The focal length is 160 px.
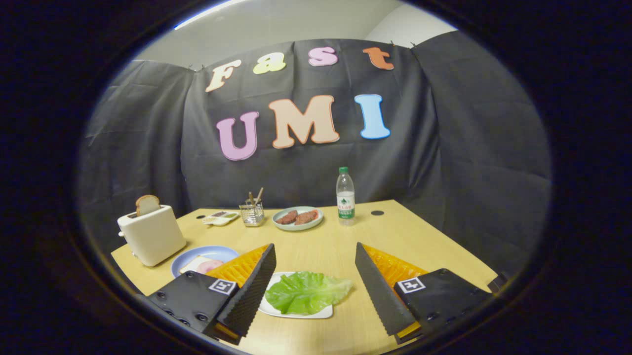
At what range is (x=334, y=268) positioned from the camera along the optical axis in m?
0.320

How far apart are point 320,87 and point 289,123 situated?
0.325 m

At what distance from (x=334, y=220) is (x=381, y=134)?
59.9cm

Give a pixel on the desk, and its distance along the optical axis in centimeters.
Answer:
(335,242), 44.0 centimeters

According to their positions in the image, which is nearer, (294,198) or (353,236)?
(353,236)

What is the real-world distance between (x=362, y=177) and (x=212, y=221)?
819 millimetres

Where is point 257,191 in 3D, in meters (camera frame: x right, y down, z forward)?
(-0.373, 0.053, 0.913)

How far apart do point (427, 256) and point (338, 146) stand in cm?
73.7

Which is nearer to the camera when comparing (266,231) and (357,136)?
(266,231)

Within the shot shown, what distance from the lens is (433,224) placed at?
85.4 centimetres

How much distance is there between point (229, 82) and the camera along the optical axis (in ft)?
2.625

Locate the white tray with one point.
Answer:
(319, 314)

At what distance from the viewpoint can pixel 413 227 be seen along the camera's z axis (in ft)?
1.501

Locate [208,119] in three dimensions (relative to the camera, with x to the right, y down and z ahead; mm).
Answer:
(-779, -516, 840)

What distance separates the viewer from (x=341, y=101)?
0.821 metres

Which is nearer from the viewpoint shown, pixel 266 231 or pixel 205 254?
pixel 205 254

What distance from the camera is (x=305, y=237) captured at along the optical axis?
1.587 feet

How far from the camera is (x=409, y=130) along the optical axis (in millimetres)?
773

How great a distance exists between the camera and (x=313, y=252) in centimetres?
39.7
